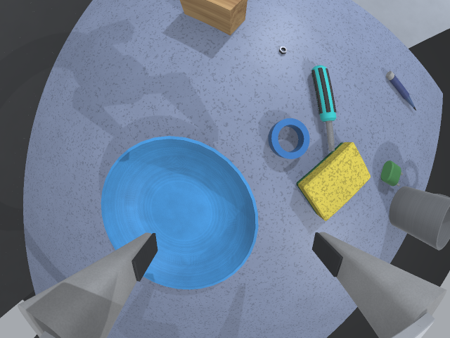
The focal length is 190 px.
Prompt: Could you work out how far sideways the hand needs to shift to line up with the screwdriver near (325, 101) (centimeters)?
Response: Right 11.4 cm

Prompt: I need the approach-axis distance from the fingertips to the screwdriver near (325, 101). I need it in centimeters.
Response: 9.7 cm

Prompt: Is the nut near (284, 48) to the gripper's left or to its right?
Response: Right

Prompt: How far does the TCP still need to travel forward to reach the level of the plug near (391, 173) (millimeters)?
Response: 89 mm

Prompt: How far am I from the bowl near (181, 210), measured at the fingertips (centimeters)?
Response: 13.4 cm

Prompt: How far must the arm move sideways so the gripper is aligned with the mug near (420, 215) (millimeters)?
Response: Right 272 mm

